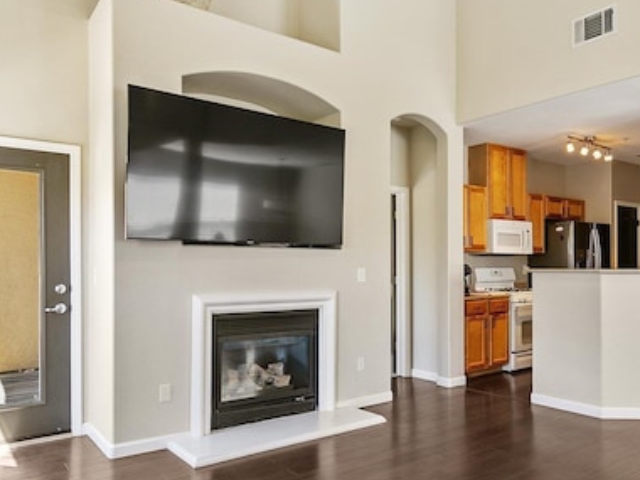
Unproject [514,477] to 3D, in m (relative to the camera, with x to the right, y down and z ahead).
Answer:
(1.15, 1.40, 3.27)

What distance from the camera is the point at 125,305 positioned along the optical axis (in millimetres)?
4010

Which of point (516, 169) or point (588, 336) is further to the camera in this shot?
point (516, 169)

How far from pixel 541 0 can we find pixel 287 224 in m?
3.18

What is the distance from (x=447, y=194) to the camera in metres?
5.94

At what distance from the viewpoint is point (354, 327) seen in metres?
5.06

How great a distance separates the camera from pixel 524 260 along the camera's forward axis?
7.63m

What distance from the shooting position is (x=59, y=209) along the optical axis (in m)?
4.50

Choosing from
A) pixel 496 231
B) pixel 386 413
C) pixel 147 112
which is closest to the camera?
pixel 147 112

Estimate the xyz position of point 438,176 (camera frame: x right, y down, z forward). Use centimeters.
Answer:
(127, -68, 602)

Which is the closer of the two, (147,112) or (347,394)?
(147,112)

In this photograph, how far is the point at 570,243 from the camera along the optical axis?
746cm

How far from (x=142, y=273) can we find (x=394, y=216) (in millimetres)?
3153

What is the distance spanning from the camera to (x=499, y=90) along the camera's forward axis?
18.3 ft

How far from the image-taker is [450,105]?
19.7ft

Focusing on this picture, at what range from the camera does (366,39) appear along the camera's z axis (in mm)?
5336

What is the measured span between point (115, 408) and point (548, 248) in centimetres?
593

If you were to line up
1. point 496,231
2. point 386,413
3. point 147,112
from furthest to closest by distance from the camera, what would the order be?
point 496,231 > point 386,413 > point 147,112

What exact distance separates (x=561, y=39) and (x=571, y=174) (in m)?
3.73

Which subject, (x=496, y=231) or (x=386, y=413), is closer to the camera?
(x=386, y=413)

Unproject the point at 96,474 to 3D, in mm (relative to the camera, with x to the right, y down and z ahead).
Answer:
(-1329, 1418, 3668)

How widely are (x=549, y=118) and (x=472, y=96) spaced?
0.83 metres

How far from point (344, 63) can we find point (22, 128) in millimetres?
2538
